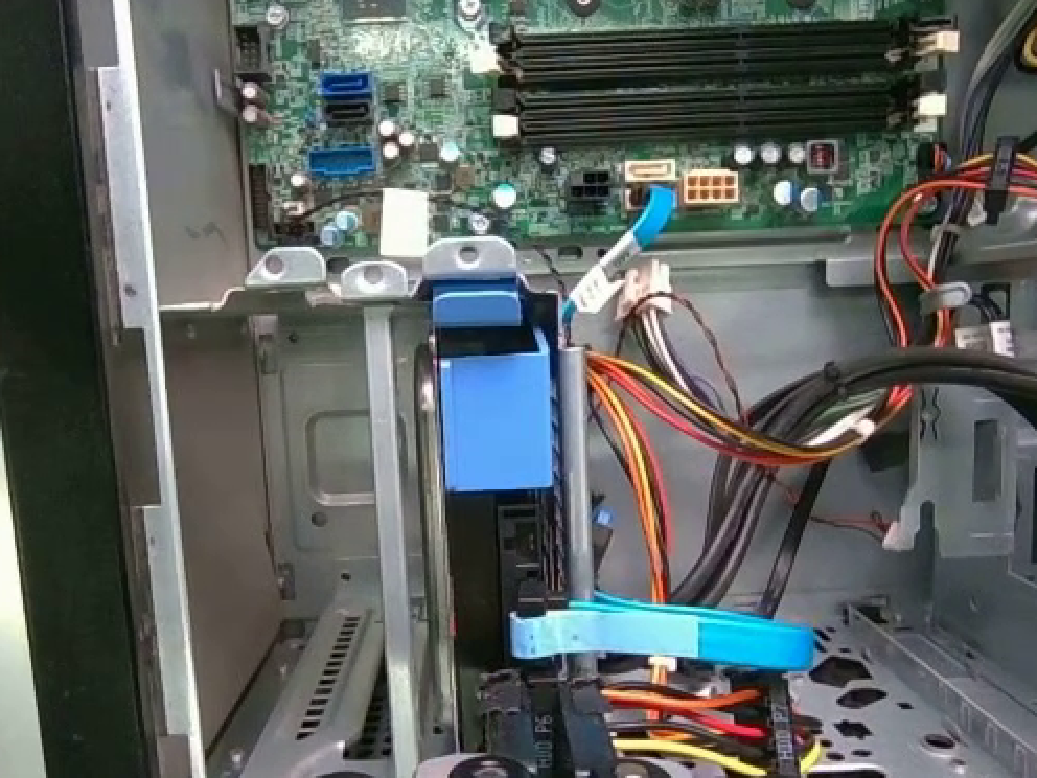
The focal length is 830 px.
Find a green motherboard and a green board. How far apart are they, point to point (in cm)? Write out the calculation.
Green motherboard: pixel (392, 3), depth: about 29.3 cm
Green board: pixel (421, 55), depth: about 29.5 cm
Offset across the image: about 2.1 cm
Depth offset = 29.5 - 29.3 = 0.2 cm
Distance = sqrt(offset across the image^2 + depth offset^2) = sqrt(2.1^2 + 0.2^2) = 2.1 cm
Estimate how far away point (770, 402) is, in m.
0.277
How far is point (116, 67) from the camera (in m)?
0.146
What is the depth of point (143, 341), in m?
0.153
